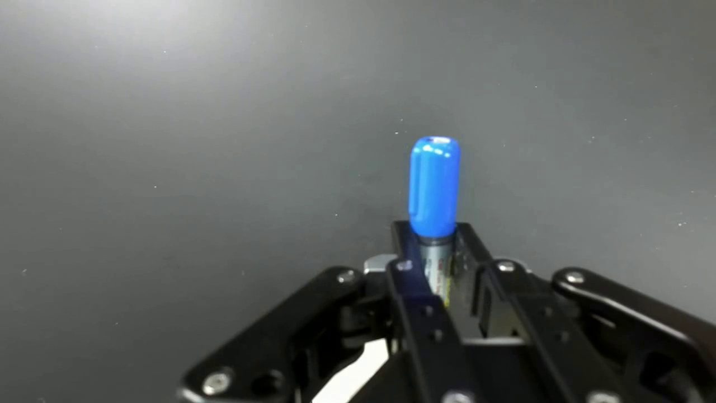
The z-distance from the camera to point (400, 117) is 375mm.
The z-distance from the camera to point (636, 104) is 359mm.
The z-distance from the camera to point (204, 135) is 390mm.
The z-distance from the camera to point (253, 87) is 383mm.
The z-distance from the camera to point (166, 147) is 393mm.
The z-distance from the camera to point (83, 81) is 395mm.
